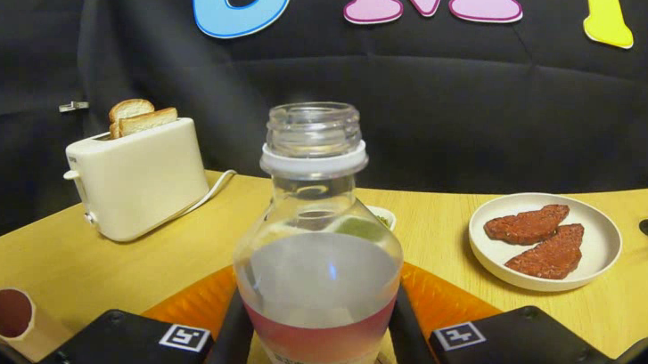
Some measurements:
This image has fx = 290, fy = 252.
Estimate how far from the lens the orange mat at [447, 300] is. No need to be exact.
10 centimetres
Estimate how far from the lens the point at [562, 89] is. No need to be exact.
37 centimetres
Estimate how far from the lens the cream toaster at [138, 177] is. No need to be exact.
34 centimetres
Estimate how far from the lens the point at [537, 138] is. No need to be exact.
43 centimetres
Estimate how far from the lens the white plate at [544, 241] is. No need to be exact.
24 centimetres
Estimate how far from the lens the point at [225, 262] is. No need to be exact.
31 centimetres
